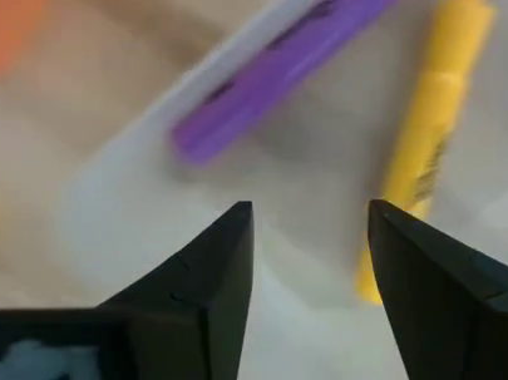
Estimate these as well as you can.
Q: If the camera pans right, will the yellow highlighter at <464, 13> drift toward the middle of the frame?
A: yes
Q: To set a block down between the purple highlighter at <309, 43> and the yellow highlighter at <464, 13> in the image, which side of the yellow highlighter at <464, 13> should it go on, left or right?
A: left
